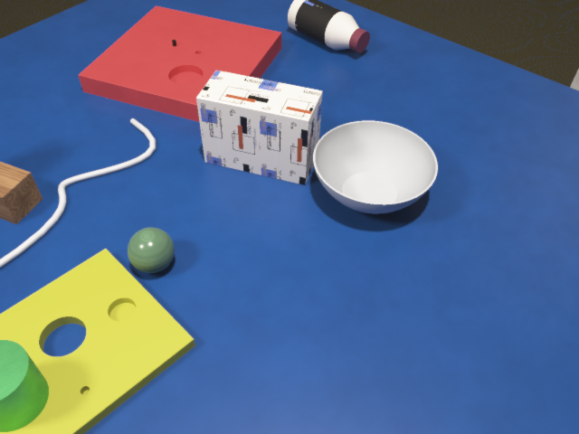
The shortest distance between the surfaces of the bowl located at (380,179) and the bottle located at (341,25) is 19.3 centimetres.
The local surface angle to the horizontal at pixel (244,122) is 90 degrees.
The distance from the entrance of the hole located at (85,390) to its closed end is 0.7 centimetres.
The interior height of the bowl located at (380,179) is 4.6 centimetres.
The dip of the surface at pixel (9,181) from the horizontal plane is 0 degrees.
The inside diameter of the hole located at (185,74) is 4.4 centimetres.
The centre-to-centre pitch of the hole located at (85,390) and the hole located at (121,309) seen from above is 7.6 centimetres.
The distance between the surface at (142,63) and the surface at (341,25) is 27.2 centimetres.
